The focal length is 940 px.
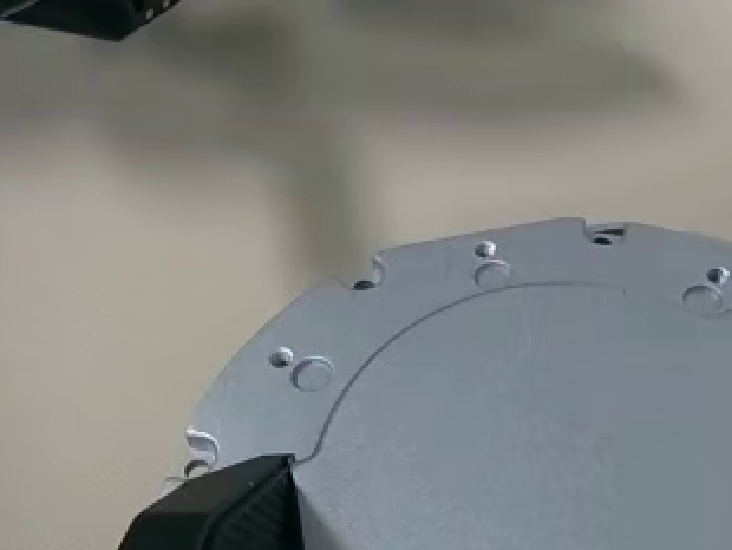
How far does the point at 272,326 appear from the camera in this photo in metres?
0.12

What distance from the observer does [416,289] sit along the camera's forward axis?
11.5 centimetres

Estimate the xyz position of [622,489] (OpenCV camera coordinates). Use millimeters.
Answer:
(26, 22, 91)

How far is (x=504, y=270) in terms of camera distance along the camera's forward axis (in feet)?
0.38

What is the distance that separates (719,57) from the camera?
207mm

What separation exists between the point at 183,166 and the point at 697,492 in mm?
150

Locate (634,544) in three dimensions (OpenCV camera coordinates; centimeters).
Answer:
(2.6, 2.6, 8.7)

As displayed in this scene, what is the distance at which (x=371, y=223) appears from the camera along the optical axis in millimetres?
193

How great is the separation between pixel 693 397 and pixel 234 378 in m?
0.05

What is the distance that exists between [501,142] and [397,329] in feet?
0.33

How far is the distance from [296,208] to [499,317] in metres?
0.10

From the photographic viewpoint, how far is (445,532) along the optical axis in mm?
90

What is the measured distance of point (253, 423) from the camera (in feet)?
0.34

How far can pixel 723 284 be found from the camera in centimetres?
11.1

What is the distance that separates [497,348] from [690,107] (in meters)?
0.12

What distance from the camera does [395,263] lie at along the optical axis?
0.390 ft

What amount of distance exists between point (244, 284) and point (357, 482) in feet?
0.32

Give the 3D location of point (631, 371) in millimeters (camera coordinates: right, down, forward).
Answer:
(29, 11, 100)
